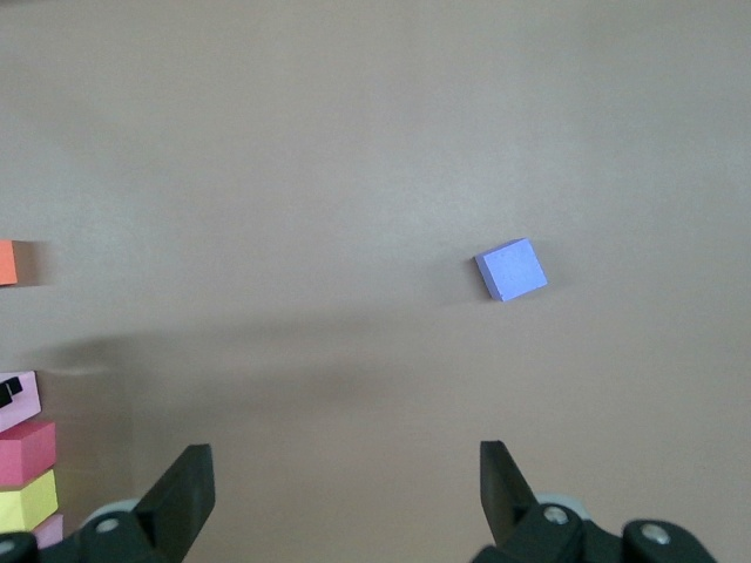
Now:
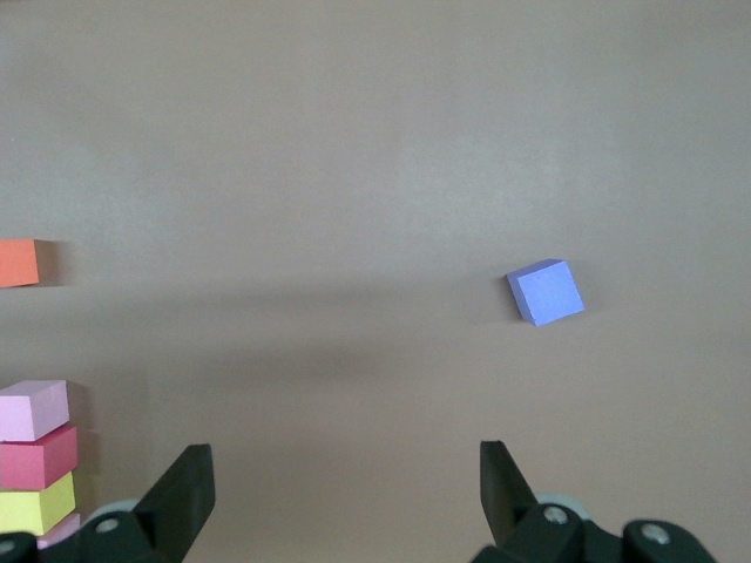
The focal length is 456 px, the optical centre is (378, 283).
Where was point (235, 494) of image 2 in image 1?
[219, 485]
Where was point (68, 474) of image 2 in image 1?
[48, 472]
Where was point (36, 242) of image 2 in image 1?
[14, 242]
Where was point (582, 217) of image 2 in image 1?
[542, 199]
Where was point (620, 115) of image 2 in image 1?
[571, 103]
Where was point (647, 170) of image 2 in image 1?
[599, 153]
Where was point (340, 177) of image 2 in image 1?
[312, 169]
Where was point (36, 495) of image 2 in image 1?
[18, 494]
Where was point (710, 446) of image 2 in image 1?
[673, 411]
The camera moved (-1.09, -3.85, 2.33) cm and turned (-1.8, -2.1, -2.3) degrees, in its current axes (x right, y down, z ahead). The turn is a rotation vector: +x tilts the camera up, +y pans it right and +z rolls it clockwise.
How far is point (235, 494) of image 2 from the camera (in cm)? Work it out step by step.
Same point in image 1: (219, 485)
Lens distortion: small
With the camera's turn undone = (219, 485) rotated by (1.8, 2.1, 2.3) degrees = (232, 460)
Shift in y = 460 − 494 = -34 px
Pixels from centre = 460 − 283 = 177 px
Depth = (focal length × move down − pixels from centre × move ahead) / shift = (456 × (-3.85) − 177 × 2.33) / (-34) = (-1755.6 − 412.41) / (-34) = -2168.01 / (-34) = 63.8 cm
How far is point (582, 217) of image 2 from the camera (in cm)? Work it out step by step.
Same point in image 1: (542, 199)
Lens distortion: small
With the camera's turn undone = (542, 199) rotated by (1.8, 2.1, 2.3) degrees = (566, 190)
Shift in y = 190 − 217 = -27 px
Pixels from centre = 190 − 283 = -93 px
Depth = (focal length × move down − pixels from centre × move ahead) / shift = (456 × (-3.85) − (-93) × 2.33) / (-27) = (-1755.6 − (-216.69)) / (-27) = -1538.91 / (-27) = 57.0 cm
